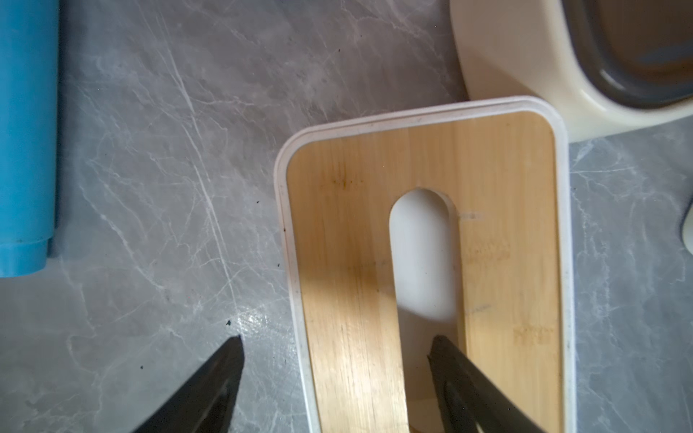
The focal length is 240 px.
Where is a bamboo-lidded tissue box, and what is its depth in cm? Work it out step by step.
Position in the image: (480, 155)
Endpoints: (288, 273), (571, 264)
Size in pixels = √((571 − 288)² + (273 − 264)²) = 283 px
Physical size ≈ 12.7 cm
Distance = focal length × physical size / size in pixels = 240 × 12.7 / 283 = 10.8 cm
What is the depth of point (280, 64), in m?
0.156
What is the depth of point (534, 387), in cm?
11.5
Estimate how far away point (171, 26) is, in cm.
15.4
